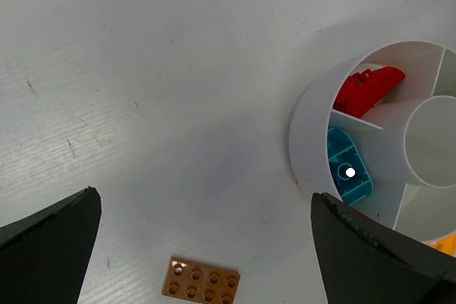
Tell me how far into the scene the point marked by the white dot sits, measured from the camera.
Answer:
29.1 cm
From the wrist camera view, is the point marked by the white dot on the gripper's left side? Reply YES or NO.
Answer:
NO
